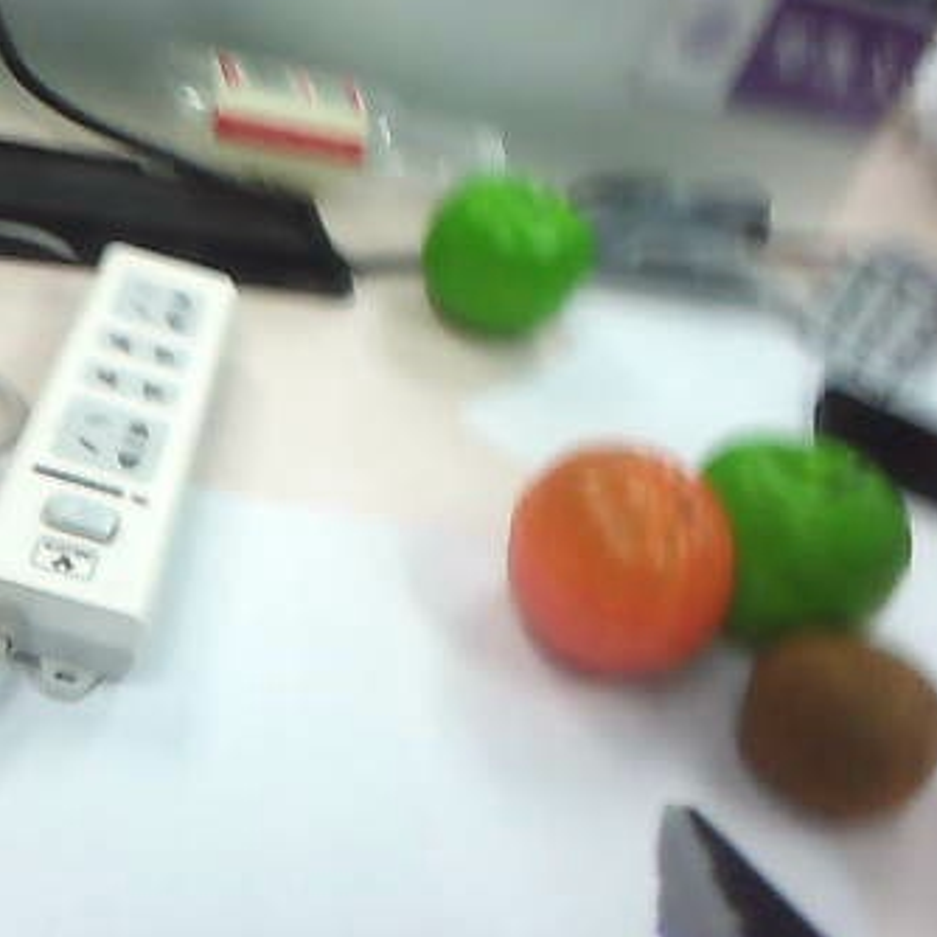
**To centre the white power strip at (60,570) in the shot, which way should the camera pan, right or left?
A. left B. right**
A

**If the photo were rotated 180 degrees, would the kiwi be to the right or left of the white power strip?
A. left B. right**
A

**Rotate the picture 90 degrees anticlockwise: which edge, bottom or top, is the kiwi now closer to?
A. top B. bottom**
A

